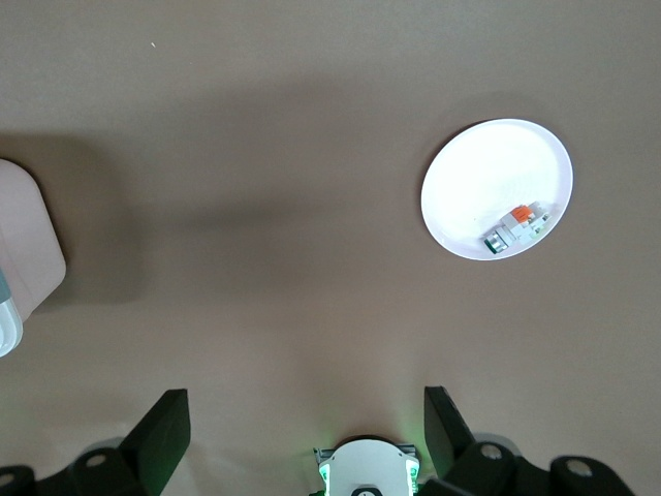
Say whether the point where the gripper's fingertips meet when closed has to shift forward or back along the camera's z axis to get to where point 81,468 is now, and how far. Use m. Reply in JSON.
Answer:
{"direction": "back", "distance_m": 0.063}

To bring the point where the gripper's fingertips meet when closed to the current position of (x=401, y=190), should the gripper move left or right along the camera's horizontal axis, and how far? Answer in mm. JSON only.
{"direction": "right", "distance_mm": 99}

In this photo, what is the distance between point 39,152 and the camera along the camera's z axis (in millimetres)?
513

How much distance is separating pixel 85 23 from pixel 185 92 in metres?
0.13

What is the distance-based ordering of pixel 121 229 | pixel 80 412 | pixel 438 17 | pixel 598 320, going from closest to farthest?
pixel 438 17 < pixel 121 229 < pixel 598 320 < pixel 80 412

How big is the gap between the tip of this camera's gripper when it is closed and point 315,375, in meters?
0.53

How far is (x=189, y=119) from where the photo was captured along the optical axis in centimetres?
48.7

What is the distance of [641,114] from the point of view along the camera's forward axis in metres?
0.46

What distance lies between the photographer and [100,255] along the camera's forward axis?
57.9 centimetres

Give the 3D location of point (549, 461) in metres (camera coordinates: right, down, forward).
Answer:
(0.407, 0.397, 0.741)

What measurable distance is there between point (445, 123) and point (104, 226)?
47.7 cm

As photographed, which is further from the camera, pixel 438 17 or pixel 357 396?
pixel 357 396

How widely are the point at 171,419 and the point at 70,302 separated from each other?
1.979 feet

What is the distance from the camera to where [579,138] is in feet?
1.57

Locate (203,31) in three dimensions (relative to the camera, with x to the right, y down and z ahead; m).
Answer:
(-0.144, -0.244, 0.444)

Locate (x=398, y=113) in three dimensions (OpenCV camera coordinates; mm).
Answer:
(78, -163, 475)

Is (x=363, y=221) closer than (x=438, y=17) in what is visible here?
No

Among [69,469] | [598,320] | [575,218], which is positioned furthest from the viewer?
[598,320]

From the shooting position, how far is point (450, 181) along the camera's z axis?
1.647 ft

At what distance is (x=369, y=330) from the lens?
0.62 meters

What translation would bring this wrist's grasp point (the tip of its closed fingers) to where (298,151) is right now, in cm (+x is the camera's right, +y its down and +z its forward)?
(-3.1, -18.3, 33.6)

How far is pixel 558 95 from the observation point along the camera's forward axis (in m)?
0.46

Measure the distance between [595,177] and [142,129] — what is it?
57.2cm

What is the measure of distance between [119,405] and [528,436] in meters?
0.74

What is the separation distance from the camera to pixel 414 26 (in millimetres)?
434

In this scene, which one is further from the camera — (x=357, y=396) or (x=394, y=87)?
(x=357, y=396)

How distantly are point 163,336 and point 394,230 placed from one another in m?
0.40
